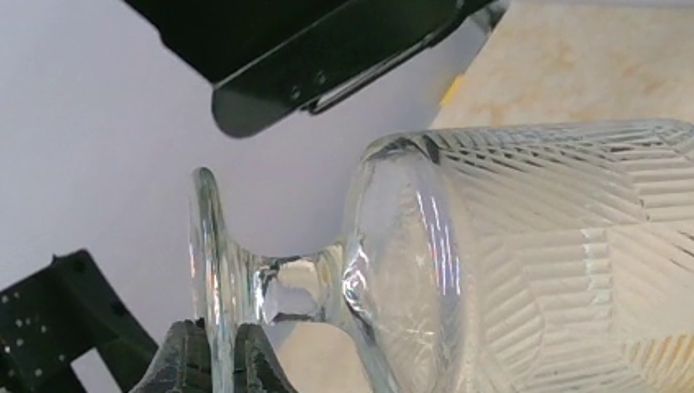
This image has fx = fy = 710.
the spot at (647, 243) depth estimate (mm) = 144
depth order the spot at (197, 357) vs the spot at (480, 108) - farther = spot at (480, 108)
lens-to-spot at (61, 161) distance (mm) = 770
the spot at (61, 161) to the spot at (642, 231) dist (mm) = 733
